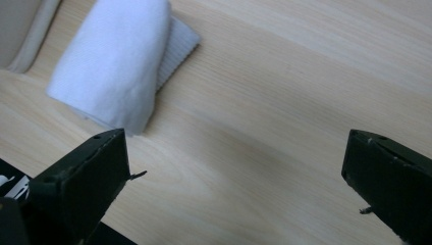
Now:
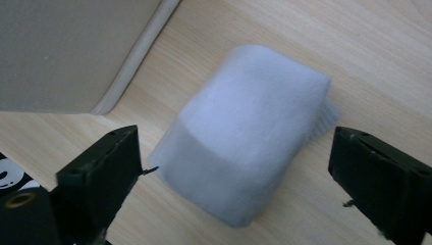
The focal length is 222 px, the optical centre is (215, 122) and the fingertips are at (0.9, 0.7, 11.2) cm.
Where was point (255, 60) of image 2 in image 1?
out of view
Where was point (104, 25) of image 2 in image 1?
out of view
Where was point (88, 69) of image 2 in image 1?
out of view
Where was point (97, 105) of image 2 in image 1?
[12, 62]
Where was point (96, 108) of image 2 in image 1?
[11, 65]
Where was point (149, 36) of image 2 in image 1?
[52, 1]
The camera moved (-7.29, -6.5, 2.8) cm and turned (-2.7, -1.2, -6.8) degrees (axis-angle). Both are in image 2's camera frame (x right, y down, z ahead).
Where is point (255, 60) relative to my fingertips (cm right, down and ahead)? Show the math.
In image 1: out of view, so can't triangulate
Depth ≈ 11.9 cm
Right of the camera = (x - centre x) * depth / focal length = (255 - 215) * 11.9 / 222 = 2.1 cm
Down from the camera = (y - centre y) * depth / focal length = (60 - 122) * 11.9 / 222 = -3.3 cm
Offset = (right, down, depth) - fingertips = (2.1, -3.3, 11.9) - (0.9, 0.7, 11.2) = (1.2, -4.0, 0.7) cm
Between the fingers? no
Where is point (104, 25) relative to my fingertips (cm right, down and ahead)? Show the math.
In image 1: out of view, so can't triangulate
Depth ≈ 11.8 cm
Right of the camera = (x - centre x) * depth / focal length = (104 - 215) * 11.8 / 222 = -5.9 cm
Down from the camera = (y - centre y) * depth / focal length = (25 - 122) * 11.8 / 222 = -5.2 cm
Offset = (right, down, depth) - fingertips = (-5.9, -5.2, 11.8) - (0.9, 0.7, 11.2) = (-6.8, -5.9, 0.6) cm
Between the fingers? no
